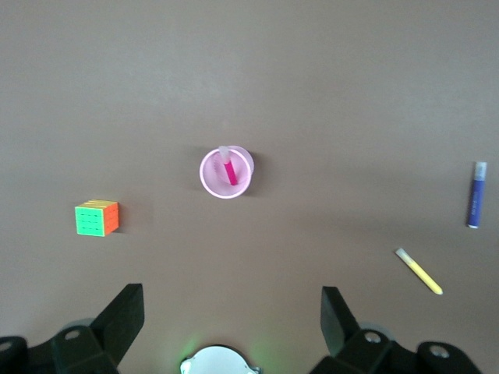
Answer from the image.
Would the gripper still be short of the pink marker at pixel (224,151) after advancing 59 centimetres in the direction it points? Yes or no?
no
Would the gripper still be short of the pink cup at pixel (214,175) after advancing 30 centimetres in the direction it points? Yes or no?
yes
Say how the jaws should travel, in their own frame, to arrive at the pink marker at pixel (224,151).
left 3.7 centimetres, up 9.7 centimetres, forward 35.5 centimetres
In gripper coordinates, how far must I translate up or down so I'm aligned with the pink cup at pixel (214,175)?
up 5.3 centimetres
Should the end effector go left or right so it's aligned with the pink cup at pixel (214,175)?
left
